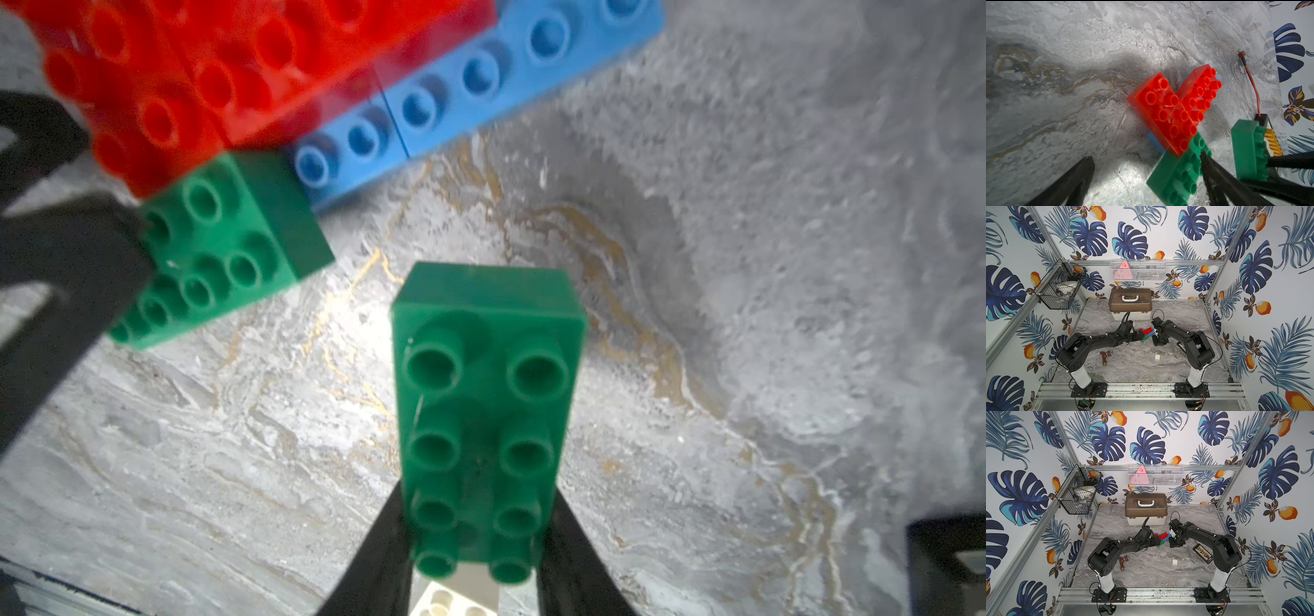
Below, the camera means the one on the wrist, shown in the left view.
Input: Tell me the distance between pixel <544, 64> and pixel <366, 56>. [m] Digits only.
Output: 0.039
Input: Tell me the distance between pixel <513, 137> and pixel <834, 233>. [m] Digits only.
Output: 0.099
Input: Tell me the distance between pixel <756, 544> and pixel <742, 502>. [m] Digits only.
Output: 0.022
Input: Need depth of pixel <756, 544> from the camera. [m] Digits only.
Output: 0.142
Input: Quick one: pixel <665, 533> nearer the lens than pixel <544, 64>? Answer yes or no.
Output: no
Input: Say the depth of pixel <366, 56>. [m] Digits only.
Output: 0.069
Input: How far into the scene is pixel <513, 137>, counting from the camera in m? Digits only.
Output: 0.105
